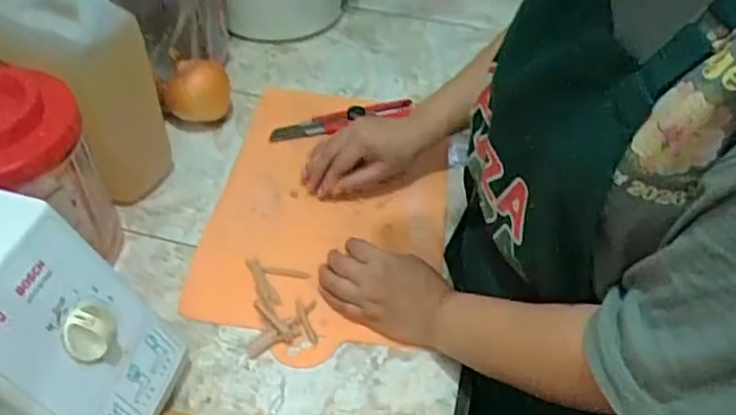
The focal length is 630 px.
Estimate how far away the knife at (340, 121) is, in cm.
78.4
